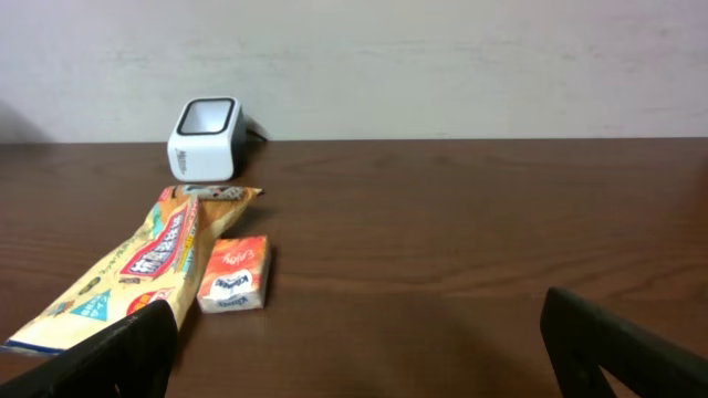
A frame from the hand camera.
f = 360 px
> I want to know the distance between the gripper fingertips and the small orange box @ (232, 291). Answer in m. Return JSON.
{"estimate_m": 0.220}
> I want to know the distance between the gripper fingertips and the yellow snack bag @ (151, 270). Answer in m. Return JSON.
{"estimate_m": 0.268}
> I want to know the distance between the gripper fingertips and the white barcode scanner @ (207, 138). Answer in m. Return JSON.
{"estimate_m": 0.441}
